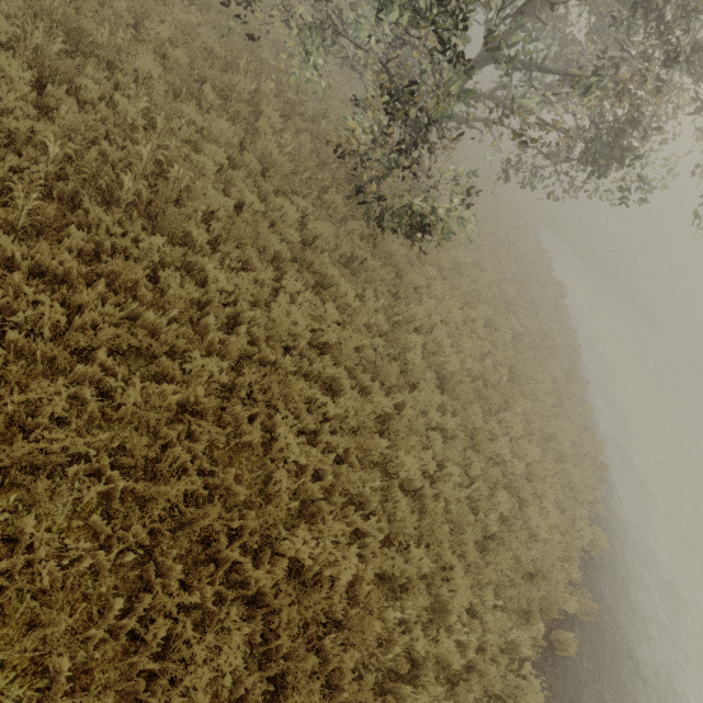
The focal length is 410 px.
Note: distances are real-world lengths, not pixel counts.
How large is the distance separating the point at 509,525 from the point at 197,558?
7233 mm

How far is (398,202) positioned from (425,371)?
3.81 meters

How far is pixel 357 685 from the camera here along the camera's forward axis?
492 centimetres

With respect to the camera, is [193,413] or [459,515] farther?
[459,515]

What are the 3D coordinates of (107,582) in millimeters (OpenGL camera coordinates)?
(-2217, -2093, -3600)

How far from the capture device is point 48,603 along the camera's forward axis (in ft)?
11.5

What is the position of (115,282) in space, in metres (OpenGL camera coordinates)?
(-3.18, 0.92, -5.31)

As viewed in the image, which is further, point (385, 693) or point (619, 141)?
point (619, 141)

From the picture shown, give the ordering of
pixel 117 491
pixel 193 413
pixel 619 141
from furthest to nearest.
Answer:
pixel 619 141 → pixel 193 413 → pixel 117 491

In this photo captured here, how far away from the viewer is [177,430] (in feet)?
15.8

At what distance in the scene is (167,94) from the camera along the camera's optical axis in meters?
7.55

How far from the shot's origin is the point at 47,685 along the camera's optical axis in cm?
328

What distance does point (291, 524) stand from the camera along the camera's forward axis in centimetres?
557

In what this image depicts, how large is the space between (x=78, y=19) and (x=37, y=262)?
514 cm

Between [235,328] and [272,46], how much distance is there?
10.5 meters

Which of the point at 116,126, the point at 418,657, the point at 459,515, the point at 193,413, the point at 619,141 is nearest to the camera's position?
the point at 193,413

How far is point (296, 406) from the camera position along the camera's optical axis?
6347mm

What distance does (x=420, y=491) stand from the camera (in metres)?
7.72

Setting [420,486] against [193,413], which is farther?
[420,486]

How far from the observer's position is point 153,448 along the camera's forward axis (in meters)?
4.59

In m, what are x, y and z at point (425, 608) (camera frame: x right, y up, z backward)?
(1.16, -4.09, -6.56)

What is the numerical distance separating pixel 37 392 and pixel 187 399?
5.26 ft
